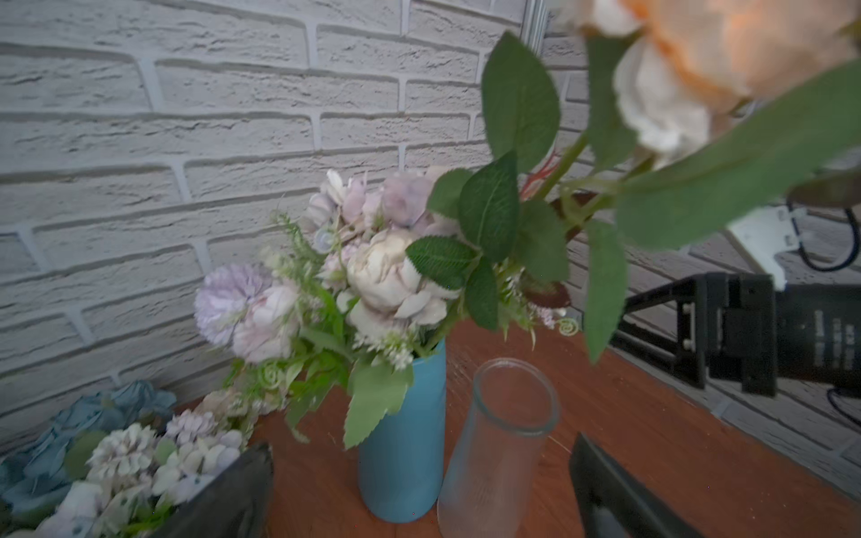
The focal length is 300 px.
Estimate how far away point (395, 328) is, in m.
0.163
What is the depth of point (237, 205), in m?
0.404
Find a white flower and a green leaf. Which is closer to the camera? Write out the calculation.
White flower: pixel (267, 327), depth ≈ 16.8 cm
Green leaf: pixel (518, 90), depth ≈ 12.2 cm
Depths: 12.2 < 16.8
Answer: green leaf
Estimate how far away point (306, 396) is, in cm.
17.2
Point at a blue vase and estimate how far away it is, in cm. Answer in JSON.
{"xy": [402, 449], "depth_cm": 27.7}
